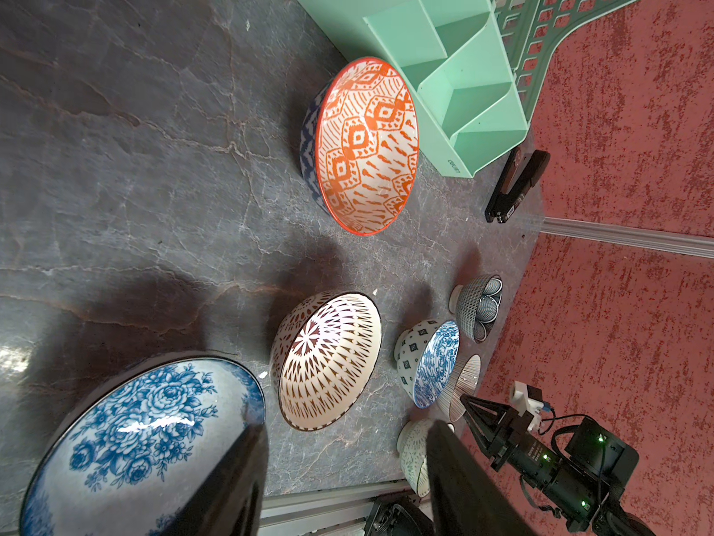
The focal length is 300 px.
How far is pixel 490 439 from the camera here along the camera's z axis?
49.0cm

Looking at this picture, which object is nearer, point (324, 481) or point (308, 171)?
point (308, 171)

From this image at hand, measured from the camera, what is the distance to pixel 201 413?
0.215 meters

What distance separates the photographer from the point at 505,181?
0.571 m

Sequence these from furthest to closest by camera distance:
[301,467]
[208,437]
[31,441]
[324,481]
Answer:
[324,481] → [301,467] → [208,437] → [31,441]

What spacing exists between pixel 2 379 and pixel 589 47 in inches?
29.87

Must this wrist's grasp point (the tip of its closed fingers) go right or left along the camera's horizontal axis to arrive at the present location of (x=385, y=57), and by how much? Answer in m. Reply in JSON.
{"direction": "right", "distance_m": 0.026}

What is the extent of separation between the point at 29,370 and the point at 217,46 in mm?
202

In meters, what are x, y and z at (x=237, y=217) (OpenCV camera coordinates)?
(-0.088, -0.035, 0.218)

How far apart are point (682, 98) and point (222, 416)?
0.771m

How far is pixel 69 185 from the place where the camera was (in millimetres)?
148

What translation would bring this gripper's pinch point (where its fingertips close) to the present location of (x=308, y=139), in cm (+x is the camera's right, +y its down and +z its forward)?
(-2.8, -12.8, 9.9)

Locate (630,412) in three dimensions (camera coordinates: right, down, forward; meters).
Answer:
(0.609, 0.301, 0.698)

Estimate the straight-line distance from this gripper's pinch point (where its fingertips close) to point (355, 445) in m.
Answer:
0.366

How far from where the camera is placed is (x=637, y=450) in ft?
2.206

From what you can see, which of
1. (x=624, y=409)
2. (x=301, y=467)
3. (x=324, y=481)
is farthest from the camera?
(x=624, y=409)

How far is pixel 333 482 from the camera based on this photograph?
395mm

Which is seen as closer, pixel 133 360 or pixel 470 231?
pixel 133 360

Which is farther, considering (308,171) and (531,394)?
(531,394)

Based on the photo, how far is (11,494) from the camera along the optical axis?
158 millimetres

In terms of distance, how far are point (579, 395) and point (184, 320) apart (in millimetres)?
891

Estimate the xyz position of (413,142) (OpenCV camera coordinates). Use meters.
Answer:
(0.049, -0.102, 0.264)

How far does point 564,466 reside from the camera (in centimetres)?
45.6

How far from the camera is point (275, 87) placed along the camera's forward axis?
8.52 inches

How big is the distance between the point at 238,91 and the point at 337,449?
14.94 inches

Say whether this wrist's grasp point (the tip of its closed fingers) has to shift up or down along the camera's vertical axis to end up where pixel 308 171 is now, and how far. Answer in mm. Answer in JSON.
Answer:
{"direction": "up", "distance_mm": 112}

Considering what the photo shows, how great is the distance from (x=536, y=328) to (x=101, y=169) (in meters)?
0.960
